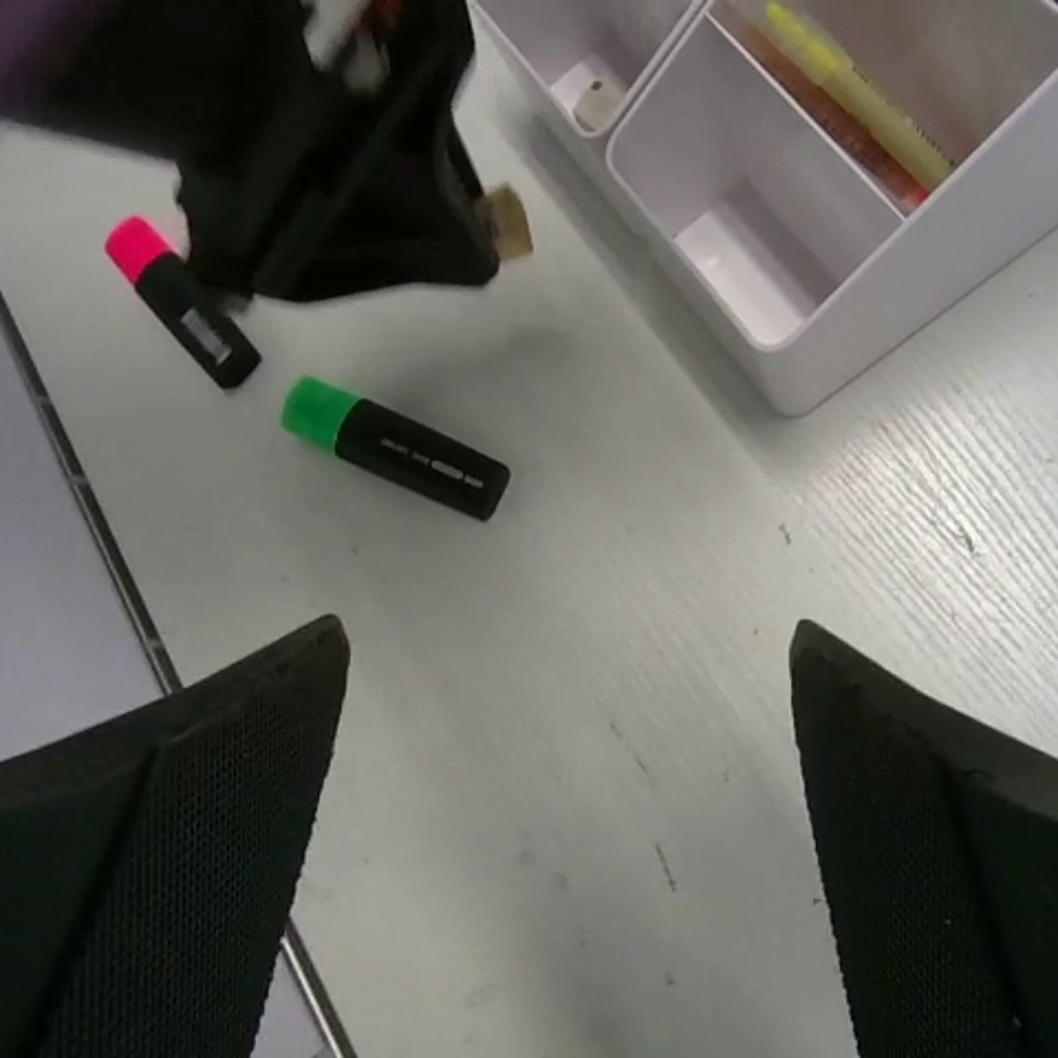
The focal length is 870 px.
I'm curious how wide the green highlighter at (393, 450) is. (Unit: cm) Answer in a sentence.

The span of the green highlighter at (393, 450) from edge to edge is 2.6 cm.

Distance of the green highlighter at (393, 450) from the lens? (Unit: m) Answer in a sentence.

The camera sees the green highlighter at (393, 450) at a depth of 0.349 m.

